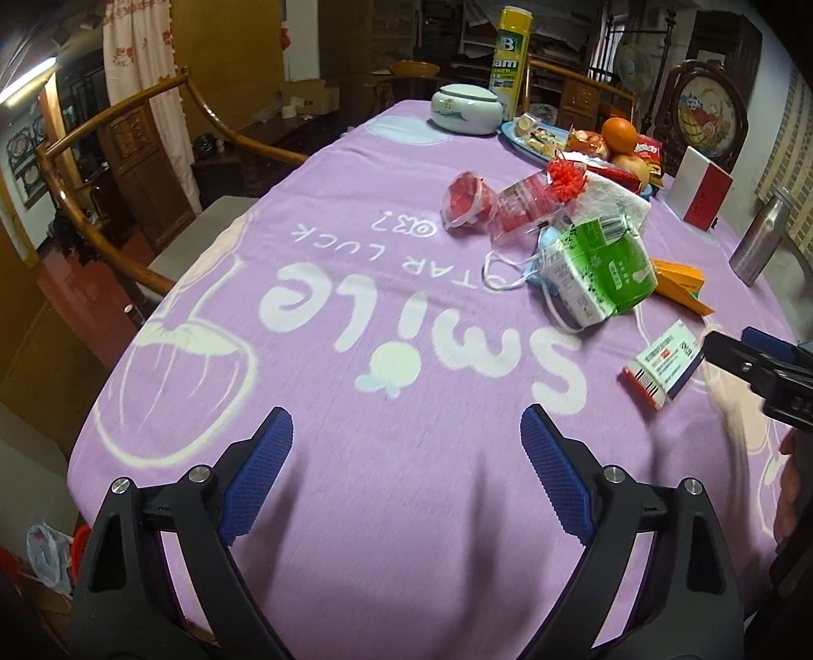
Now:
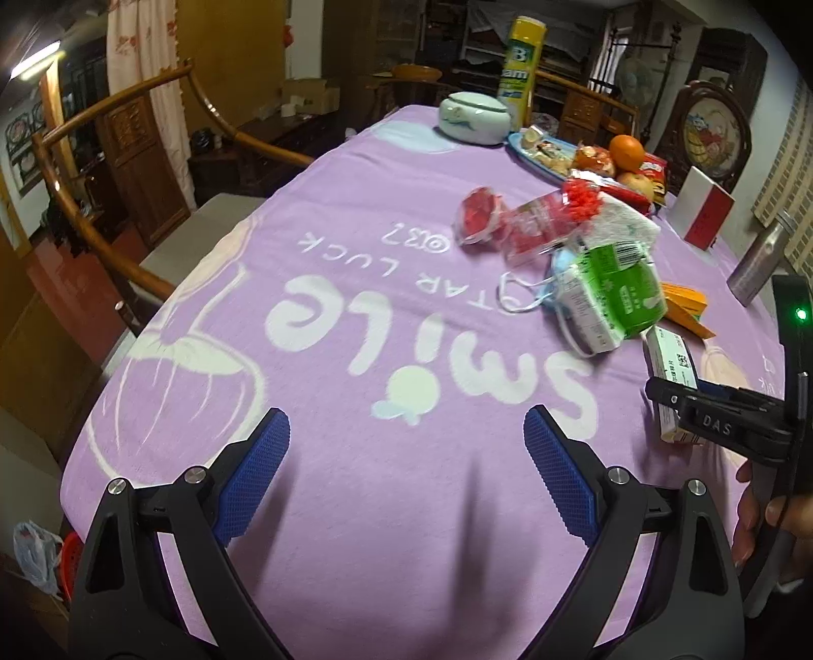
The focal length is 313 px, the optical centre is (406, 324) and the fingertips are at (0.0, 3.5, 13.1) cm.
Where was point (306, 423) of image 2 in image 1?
[294, 395]
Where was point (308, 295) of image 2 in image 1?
[299, 280]
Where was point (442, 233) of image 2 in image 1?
[429, 218]
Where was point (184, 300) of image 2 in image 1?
[185, 290]
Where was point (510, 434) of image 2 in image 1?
[492, 406]
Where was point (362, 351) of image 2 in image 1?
[347, 329]
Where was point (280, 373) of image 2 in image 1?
[271, 352]
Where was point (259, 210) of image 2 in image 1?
[255, 206]
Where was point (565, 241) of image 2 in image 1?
[551, 220]
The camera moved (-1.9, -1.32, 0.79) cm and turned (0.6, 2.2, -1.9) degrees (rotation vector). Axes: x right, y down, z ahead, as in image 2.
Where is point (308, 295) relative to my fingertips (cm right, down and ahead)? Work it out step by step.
Match in image 1: (299, 280)
Lens distortion: too large to triangulate
Estimated depth ≈ 22.1 cm
Right of the camera ≈ -7.2 cm
Down from the camera ≈ -2.2 cm
From the fingertips = (right, down, depth) - fingertips = (-7.2, -2.2, 22.1) - (0.0, 3.5, 13.1) = (-7.2, -5.7, 9.0) cm
Would the fingertips close on that exact spot? no
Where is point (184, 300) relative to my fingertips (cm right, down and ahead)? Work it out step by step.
Match in image 1: (185, 290)
Lens distortion: too large to triangulate
Estimated depth ≈ 19.6 cm
Right of the camera ≈ -17.1 cm
Down from the camera ≈ -1.9 cm
From the fingertips = (right, down, depth) - fingertips = (-17.1, -1.9, 19.6) - (0.0, 3.5, 13.1) = (-17.1, -5.4, 6.5) cm
Would the fingertips close on that exact spot? no
